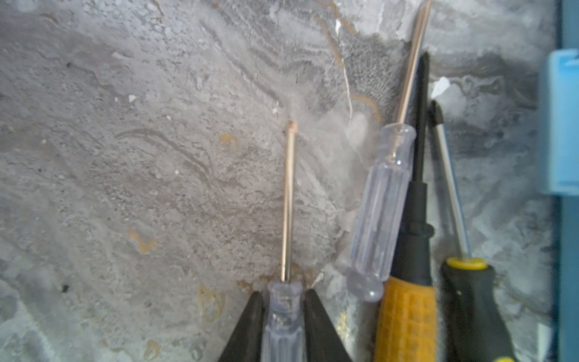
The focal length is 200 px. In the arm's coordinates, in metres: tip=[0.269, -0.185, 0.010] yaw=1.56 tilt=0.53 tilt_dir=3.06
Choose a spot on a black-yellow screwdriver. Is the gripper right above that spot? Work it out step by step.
Black-yellow screwdriver: at (479, 332)
Spot straight below the gripper: (282, 304)
Gap right in the picture ≈ 0.084 m
Gap up in the picture ≈ -0.008 m
Picture right, in the arm's axes = (cos(yaw), sin(yaw)) = (cos(1.56), sin(1.56)) = (0.011, 1.000)
Picture up, in the arm's axes = (-sin(yaw), cos(yaw)) = (-1.000, 0.011)
Move = gap right × picture right + gap up × picture up = 0.084 × (0.011, 1.000) + (-0.008) × (-1.000, 0.011) = (0.009, 0.084) m
Target = tip + move = (0.269, -0.185) + (0.009, 0.084) = (0.278, -0.101) m
Length of the move = √(0.009² + 0.084²) = 0.084 m
Lined up (within 0.02 m)? 0.084 ≥ 0.02, so no
